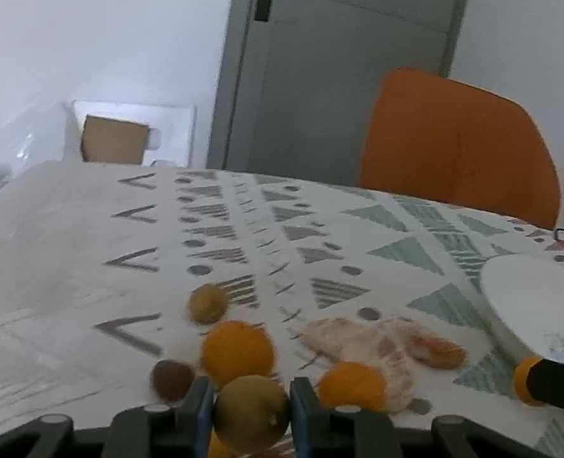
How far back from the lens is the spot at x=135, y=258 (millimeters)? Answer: 360 millimeters
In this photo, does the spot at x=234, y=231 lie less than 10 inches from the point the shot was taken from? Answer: No
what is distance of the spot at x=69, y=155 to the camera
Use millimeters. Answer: 1510 millimeters
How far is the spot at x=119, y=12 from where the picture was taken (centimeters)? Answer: 148.8 centimeters
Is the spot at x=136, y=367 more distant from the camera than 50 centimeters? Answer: No
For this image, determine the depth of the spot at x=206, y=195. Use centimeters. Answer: 49.8 centimeters
